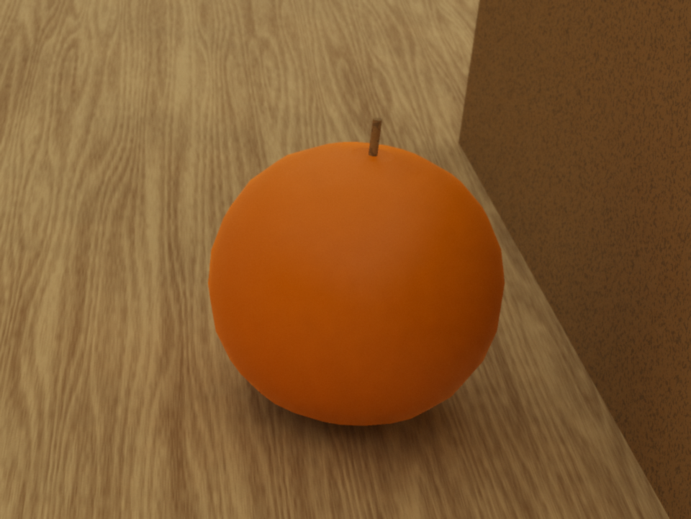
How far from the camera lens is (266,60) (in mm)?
857

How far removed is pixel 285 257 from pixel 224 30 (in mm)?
428

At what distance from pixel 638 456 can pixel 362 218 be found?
109 millimetres

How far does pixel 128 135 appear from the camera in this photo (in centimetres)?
73.5

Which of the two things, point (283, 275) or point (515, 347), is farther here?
point (515, 347)

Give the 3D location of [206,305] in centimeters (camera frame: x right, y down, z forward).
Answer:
(-4.4, 1.4, 58.9)

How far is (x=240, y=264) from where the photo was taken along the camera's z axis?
1.621 feet

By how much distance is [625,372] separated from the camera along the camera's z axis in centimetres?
53.8

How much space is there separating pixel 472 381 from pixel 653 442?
0.068 metres

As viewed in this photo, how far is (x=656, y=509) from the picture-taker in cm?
49.8

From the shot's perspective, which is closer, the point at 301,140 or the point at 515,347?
the point at 515,347

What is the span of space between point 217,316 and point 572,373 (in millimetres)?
125

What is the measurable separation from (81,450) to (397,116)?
0.342 meters

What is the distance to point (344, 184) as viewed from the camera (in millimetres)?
491

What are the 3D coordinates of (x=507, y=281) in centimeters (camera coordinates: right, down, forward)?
(5.6, 0.8, 63.8)

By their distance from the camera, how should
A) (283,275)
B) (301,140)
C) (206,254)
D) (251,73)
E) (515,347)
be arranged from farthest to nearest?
(251,73) → (301,140) → (206,254) → (515,347) → (283,275)

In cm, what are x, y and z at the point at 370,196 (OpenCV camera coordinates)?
(0.7, -1.6, 48.8)

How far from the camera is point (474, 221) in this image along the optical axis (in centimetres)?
50.1

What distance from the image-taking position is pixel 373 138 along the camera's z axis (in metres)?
0.503

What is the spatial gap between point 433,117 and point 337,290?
33.5 cm

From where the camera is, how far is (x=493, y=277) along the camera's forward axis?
0.503 m

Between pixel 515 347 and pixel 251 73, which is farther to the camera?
pixel 251 73

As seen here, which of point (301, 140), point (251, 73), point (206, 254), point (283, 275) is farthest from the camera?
point (251, 73)
